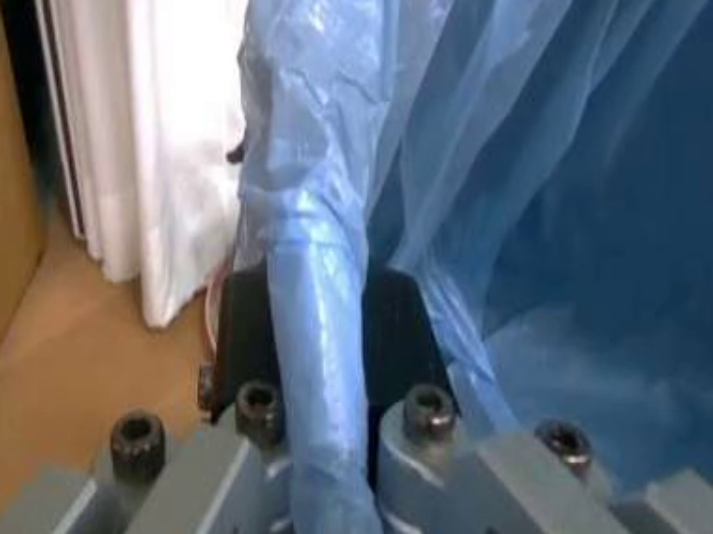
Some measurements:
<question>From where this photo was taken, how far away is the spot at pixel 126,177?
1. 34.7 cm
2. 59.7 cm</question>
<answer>2. 59.7 cm</answer>
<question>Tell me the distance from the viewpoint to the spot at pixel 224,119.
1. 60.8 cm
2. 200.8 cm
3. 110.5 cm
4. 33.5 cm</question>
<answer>1. 60.8 cm</answer>
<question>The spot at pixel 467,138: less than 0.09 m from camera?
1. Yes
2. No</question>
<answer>2. No</answer>
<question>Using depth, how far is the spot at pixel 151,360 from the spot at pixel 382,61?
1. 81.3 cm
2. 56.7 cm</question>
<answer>2. 56.7 cm</answer>
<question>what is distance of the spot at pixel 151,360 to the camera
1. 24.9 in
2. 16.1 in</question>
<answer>1. 24.9 in</answer>
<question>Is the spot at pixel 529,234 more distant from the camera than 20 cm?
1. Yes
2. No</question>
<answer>1. Yes</answer>
